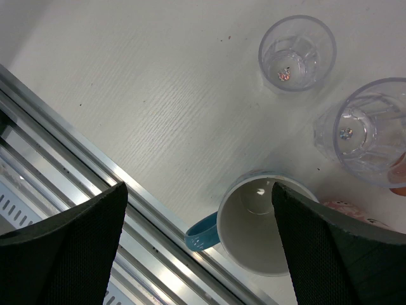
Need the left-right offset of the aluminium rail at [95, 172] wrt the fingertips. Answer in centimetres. 13.9 centimeters left
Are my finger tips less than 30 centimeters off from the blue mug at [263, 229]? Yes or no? Yes
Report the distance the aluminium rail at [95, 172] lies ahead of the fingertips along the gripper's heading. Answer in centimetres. 11.5 centimeters
